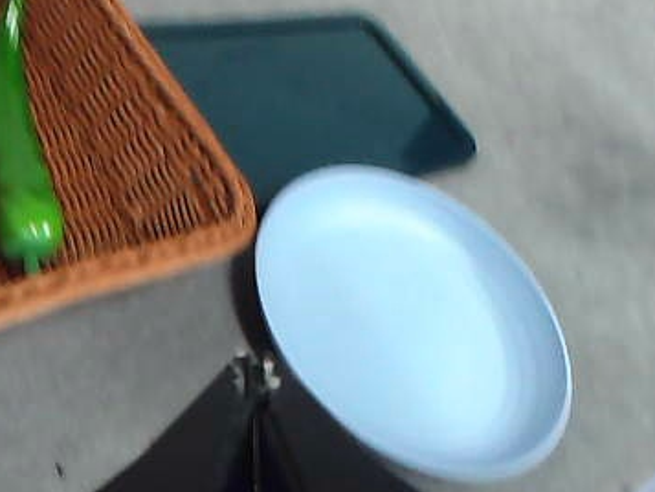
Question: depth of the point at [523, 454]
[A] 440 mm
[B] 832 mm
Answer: A

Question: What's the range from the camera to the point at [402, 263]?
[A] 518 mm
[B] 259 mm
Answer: A

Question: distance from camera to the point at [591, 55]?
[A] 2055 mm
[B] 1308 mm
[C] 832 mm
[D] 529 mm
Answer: C

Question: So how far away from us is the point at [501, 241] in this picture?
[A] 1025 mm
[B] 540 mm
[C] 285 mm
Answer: B

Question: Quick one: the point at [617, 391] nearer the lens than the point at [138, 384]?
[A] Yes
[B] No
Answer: B

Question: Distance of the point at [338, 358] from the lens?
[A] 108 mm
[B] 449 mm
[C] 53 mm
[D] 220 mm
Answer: B

